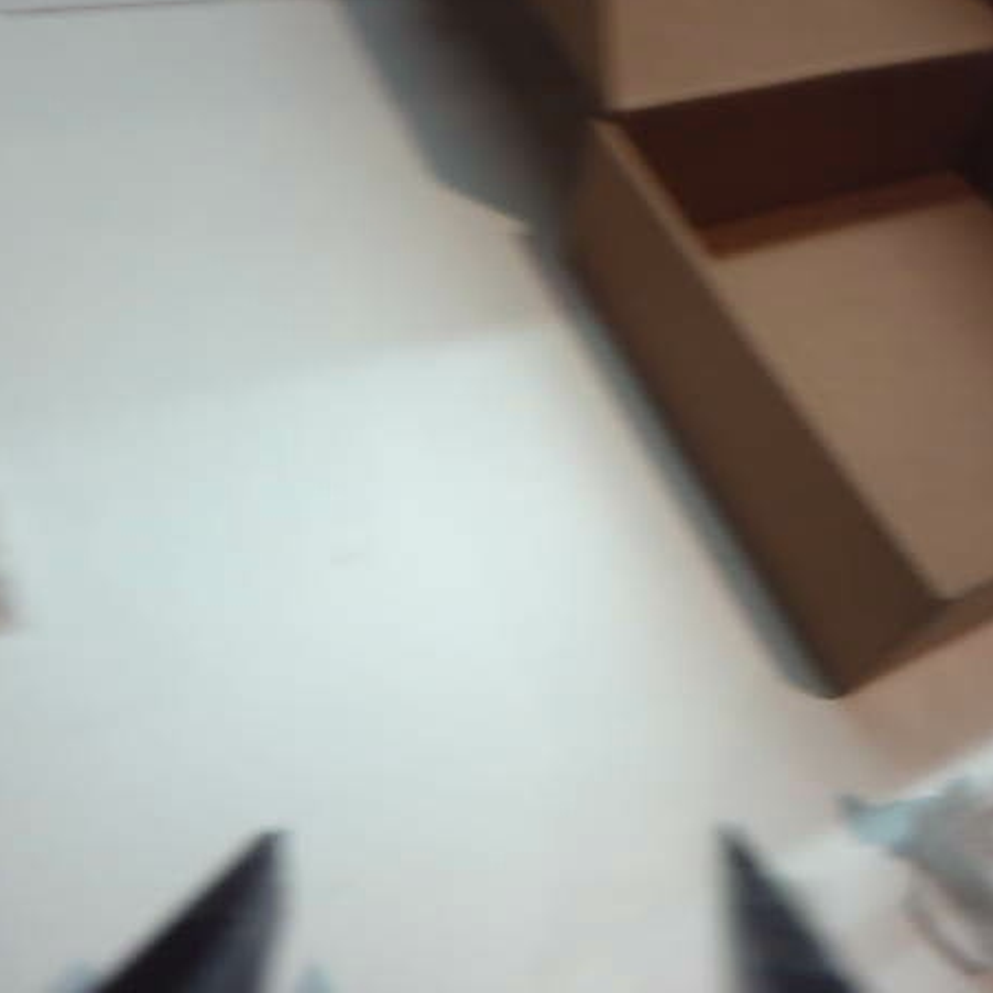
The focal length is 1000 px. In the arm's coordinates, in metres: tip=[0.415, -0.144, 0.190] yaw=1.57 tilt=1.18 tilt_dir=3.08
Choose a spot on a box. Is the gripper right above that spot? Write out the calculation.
Box: at (952, 344)
Going straight down, the gripper lands: below the image
Gap right in the image ~ 0.166 m
Gap up in the image ~ 0.246 m
Image right, in the arm's axes = (cos(yaw), sin(yaw)) = (cos(1.57), sin(1.57)) = (0.001, 1.000)
Image up, in the arm's axes = (-sin(yaw), cos(yaw)) = (-1.000, 0.001)
Move = gap right * image right + gap up * image up = 0.166 * (0.001, 1.000) + 0.246 * (-1.000, 0.001) = (-0.246, 0.166) m
New position = tip + move = (0.415, -0.144) + (-0.246, 0.166) = (0.169, 0.022) m
Distance to move = sqrt((-0.246)**2 + 0.166**2) = 0.297 m
Lined up (within 0.02 m)? 0.297 >= 0.02, so no
